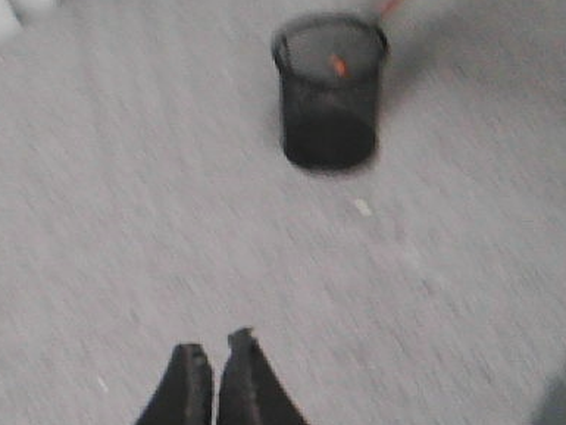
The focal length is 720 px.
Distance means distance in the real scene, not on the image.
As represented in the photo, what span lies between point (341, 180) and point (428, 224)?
0.079m

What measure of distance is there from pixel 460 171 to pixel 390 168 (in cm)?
5.5

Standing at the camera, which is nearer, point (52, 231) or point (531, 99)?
point (52, 231)

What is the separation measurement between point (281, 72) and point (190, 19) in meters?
0.265

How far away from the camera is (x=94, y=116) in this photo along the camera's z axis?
0.666m

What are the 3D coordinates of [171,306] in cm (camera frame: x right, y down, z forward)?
(-7.9, 6.7, 50.9)

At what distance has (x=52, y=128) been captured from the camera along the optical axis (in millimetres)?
656

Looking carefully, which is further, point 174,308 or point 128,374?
point 174,308

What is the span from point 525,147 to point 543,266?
130 millimetres

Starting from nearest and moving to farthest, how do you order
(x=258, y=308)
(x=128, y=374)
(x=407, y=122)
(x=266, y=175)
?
(x=128, y=374) → (x=258, y=308) → (x=266, y=175) → (x=407, y=122)

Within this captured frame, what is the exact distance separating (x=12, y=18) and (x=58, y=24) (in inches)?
2.02

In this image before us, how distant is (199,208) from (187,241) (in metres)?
0.037

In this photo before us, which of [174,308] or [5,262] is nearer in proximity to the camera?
[174,308]

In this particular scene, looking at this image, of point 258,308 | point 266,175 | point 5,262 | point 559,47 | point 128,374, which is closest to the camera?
point 128,374

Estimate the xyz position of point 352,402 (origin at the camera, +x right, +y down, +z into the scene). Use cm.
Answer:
(4.2, 11.6, 45.7)

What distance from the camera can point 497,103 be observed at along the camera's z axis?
26.09 inches

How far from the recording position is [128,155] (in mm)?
627

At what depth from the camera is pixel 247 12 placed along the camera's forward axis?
78.8 centimetres

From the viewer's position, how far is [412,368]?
47.4cm

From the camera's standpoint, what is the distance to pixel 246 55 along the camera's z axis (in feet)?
2.397

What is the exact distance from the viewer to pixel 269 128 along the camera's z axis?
648 millimetres

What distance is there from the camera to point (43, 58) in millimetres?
734

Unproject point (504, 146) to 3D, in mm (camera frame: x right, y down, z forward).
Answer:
(183, -55, 622)
